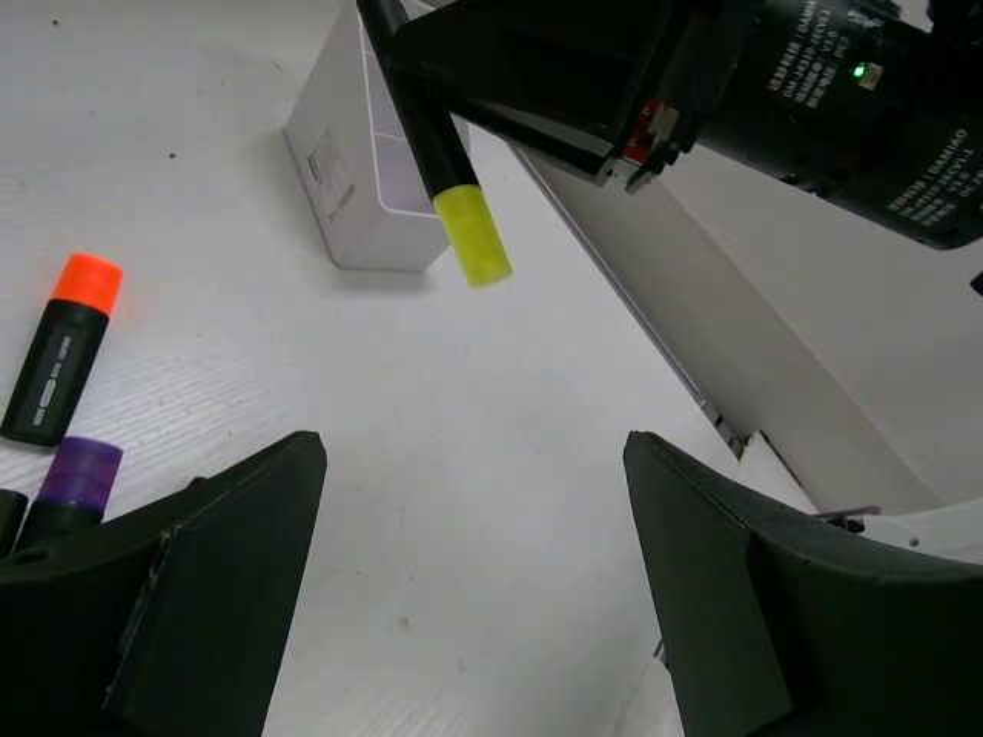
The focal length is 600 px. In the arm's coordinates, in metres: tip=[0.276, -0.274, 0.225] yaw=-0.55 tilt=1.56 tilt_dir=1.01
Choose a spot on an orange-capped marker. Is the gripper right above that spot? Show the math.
Orange-capped marker: pixel (69, 333)
Where the gripper would land: (214, 635)
Gap right in the image ~ -0.111 m
Gap up in the image ~ 0.120 m
Image right, in the arm's axes = (cos(yaw), sin(yaw)) = (cos(-0.55), sin(-0.55)) = (0.853, -0.523)
Image up, in the arm's axes = (-sin(yaw), cos(yaw)) = (0.523, 0.853)
Move = gap right * image right + gap up * image up = -0.111 * (0.853, -0.523) + 0.120 * (0.523, 0.853) = (-0.032, 0.160) m
New position = tip + move = (0.276, -0.274) + (-0.032, 0.160) = (0.244, -0.114) m
Distance to move = sqrt((-0.032)**2 + 0.160**2) = 0.163 m
Lined up (within 0.02 m)? 0.163 >= 0.02, so no
